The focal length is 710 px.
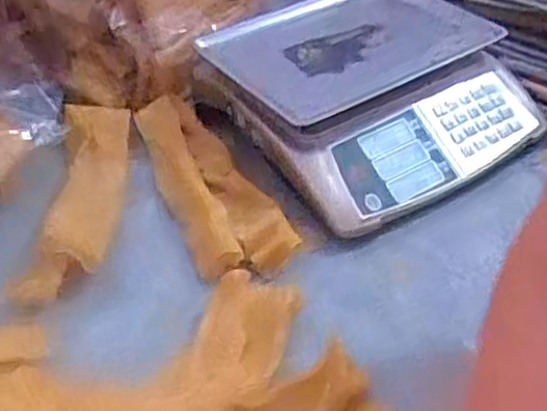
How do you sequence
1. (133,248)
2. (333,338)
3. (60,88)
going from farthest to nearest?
1. (60,88)
2. (133,248)
3. (333,338)

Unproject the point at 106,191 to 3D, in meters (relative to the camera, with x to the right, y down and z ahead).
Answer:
(-0.189, -0.016, 0.809)

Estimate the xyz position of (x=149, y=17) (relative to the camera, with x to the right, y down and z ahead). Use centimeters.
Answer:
(-16.0, -24.4, 91.8)

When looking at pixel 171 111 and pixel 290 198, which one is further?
pixel 171 111

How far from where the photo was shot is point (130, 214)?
796 millimetres

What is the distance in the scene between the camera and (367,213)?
30.23 inches

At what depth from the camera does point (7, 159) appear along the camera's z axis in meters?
0.795

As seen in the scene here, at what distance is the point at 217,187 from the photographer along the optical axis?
823 millimetres

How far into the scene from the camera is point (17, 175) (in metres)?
0.804

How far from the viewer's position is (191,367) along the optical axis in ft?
2.009

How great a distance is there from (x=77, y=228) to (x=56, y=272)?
0.221ft

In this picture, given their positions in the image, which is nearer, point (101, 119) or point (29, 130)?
point (29, 130)

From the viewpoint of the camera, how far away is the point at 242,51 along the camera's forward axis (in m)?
0.888

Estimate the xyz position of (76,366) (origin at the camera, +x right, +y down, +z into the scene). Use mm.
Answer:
(-175, 144, 640)

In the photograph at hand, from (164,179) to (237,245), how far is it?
0.164 meters

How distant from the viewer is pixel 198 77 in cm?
89.5

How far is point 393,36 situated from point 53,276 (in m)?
0.526

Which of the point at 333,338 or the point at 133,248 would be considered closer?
the point at 333,338

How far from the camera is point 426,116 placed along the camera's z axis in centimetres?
82.9

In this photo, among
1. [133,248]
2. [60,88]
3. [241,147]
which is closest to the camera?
[133,248]

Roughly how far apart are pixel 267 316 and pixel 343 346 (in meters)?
0.077

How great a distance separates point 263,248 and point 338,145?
14.8 cm

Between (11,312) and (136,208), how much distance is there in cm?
18.9
